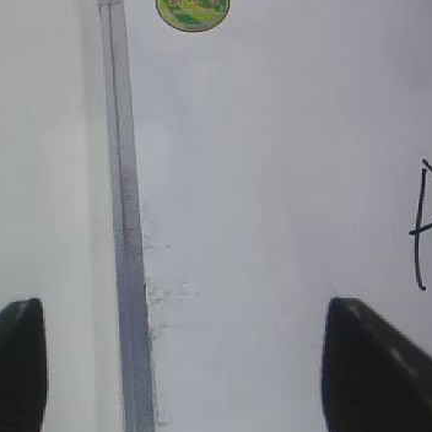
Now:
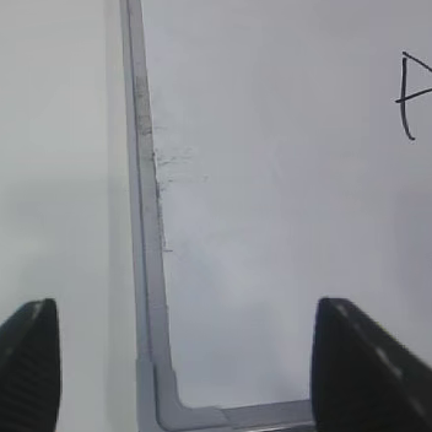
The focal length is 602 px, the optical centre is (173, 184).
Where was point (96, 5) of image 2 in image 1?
[71, 37]
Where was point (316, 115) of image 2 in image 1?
[323, 245]
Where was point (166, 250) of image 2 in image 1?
[159, 423]
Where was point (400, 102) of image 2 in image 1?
[414, 234]
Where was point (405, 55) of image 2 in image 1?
[425, 165]
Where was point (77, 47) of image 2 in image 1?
[52, 106]
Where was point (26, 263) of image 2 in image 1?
hidden
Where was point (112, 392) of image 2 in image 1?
out of view
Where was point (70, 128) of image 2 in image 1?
[48, 235]
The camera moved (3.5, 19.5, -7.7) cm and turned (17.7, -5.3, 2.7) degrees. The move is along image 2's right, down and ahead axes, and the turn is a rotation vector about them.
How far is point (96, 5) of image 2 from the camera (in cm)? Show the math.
Same point in image 1: (71, 37)
Lens distortion: small
With the camera's turn undone = (71, 37) rotated by (-17.7, 5.3, -2.7) degrees = (128, 230)
Disparity in y = 230 − 5 = 225 px
Pixels from centre = 230 − 184 = 46 px
Depth = (focal length × move down − pixels from centre × move ahead) ÷ disparity = (602 × 19.5 − 46 × (-7.7)) ÷ 225 = (11739 − (-354.2)) ÷ 225 = 12093.2 ÷ 225 = 53.7 cm
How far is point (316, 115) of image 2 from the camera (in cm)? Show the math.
Same point in image 1: (323, 245)
Lens distortion: small
With the camera's turn undone = (323, 245) rotated by (-17.7, 5.3, -2.7) degrees = (407, 441)
Disparity in y = 441 − 115 = 326 px
Pixels from centre = 441 − 184 = 257 px
Depth = (focal length × move down − pixels from centre × move ahead) ÷ disparity = (602 × 19.5 − 257 × (-7.7)) ÷ 326 = (11739 − (-1978.9)) ÷ 326 = 13717.9 ÷ 326 = 42.1 cm
